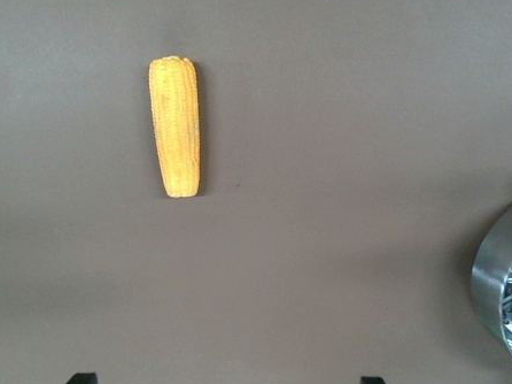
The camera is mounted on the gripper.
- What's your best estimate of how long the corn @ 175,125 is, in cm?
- ~15.4 centimeters
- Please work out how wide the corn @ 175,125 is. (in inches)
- ~2.0 inches
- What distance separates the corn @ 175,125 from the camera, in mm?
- ~485 millimeters
